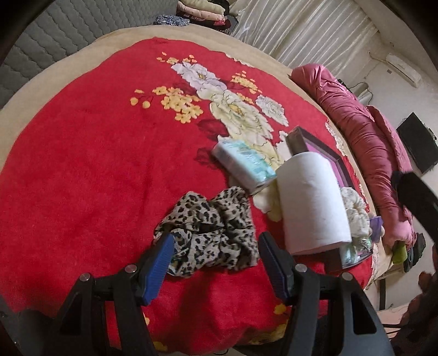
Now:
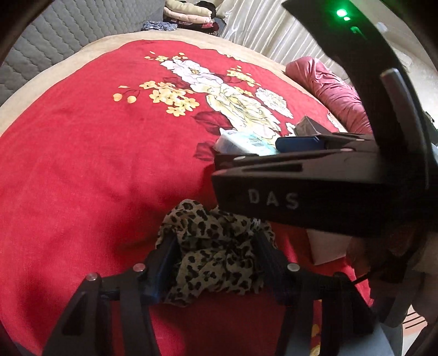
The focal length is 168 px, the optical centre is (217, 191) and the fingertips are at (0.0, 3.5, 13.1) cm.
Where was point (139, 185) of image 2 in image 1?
[152, 180]
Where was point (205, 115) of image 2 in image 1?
[206, 123]
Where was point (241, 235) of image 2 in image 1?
[231, 221]
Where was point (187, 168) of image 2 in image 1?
[190, 169]
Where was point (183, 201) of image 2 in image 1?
[188, 193]
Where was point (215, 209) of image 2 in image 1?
[213, 200]
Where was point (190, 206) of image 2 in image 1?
[195, 198]
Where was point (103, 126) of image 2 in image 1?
[122, 128]
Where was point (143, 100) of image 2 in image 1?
[156, 105]
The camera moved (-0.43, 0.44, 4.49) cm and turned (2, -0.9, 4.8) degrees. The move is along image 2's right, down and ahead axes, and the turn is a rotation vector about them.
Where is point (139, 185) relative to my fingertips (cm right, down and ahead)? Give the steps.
Match in image 1: (152, 180)
Lens distortion: too large to triangulate
Estimated depth ≈ 11.8 cm
Right of the camera ≈ -5.9 cm
Down from the camera ≈ -0.5 cm
From the fingertips = (right, down, depth) - fingertips = (-5.9, -0.5, 11.8) - (0.0, 3.5, 13.1) = (-5.9, -4.0, -1.3) cm
Between the fingers? no
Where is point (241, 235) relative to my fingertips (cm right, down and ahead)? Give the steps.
Match in image 1: (231, 221)
Lens distortion: small
Corrected for the turn = (231, 221) rotated by (-2, 0.9, -4.8) degrees = (236, 226)
Shift in y = 226 - 235 = -9 px, too small to triangulate
Estimated depth ≈ 11.1 cm
Right of the camera = (x - centre x) × depth / focal length = (241 - 217) × 11.1 / 168 = 1.6 cm
Down from the camera = (y - centre y) × depth / focal length = (235 - 191) × 11.1 / 168 = 2.9 cm
From the fingertips = (right, down, depth) - fingertips = (1.6, 2.9, 11.1) - (0.0, 3.5, 13.1) = (1.6, -0.6, -2.0) cm
Between the fingers? maybe
